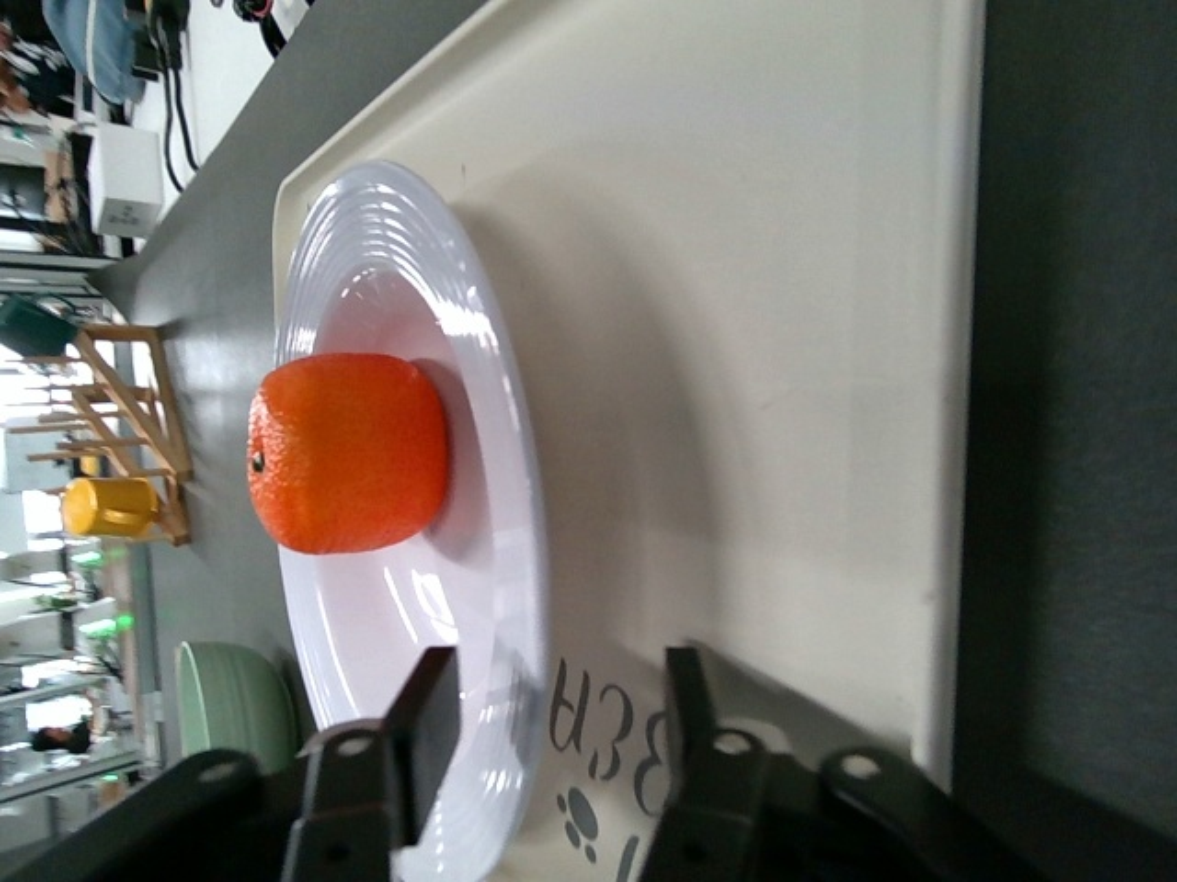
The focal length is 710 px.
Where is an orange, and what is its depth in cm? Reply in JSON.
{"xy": [350, 451], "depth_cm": 21.9}
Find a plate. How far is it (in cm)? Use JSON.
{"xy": [387, 271], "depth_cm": 23.1}
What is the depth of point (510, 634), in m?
0.163
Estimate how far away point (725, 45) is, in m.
0.145
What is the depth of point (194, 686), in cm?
48.6
